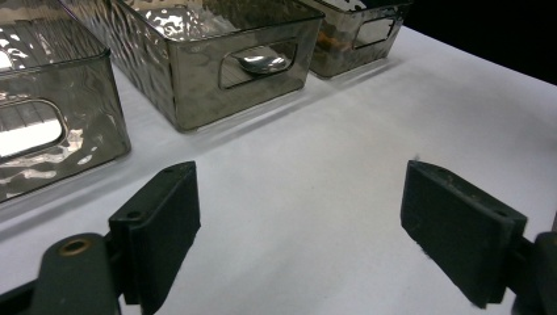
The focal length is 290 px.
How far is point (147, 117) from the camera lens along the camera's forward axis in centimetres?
23.7

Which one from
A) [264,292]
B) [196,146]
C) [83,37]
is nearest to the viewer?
[264,292]

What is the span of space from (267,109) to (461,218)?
0.22 meters

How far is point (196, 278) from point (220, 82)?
0.14 metres

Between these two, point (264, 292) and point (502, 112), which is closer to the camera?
point (264, 292)

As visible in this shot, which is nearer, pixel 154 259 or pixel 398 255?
pixel 154 259

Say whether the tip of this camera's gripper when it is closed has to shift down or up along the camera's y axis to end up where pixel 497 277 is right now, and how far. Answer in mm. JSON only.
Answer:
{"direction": "down", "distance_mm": 20}

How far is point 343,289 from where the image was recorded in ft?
0.53

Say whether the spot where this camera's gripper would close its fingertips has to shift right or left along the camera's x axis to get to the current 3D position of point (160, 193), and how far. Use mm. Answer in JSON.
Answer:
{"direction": "left", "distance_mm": 41}

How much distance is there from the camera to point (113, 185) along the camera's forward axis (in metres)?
0.18

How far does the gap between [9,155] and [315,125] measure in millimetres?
214

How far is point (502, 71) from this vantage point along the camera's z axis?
0.44m

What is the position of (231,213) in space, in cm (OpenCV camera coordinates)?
(-3.0, 3.6, 18.4)

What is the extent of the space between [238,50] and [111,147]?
11.2 centimetres

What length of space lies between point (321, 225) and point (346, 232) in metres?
0.02

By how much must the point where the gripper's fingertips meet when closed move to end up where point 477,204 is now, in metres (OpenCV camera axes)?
(0.039, 0.004, -0.045)

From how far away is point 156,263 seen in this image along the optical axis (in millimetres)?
68

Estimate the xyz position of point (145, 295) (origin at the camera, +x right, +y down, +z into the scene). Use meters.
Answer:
(-0.031, 0.033, 0.067)

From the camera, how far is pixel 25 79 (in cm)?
13.3

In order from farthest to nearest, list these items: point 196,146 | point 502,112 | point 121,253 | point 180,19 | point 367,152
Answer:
point 180,19 → point 502,112 → point 367,152 → point 196,146 → point 121,253

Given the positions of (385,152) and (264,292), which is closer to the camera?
(264,292)

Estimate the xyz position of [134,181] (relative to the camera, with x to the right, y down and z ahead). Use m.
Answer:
(-0.096, 0.016, 0.189)

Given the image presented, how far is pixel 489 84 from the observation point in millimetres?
401

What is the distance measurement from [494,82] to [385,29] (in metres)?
0.19

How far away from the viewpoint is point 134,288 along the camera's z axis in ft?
0.22

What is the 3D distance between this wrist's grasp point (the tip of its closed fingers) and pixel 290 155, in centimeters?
11.9

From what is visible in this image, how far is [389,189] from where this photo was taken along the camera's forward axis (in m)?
0.22
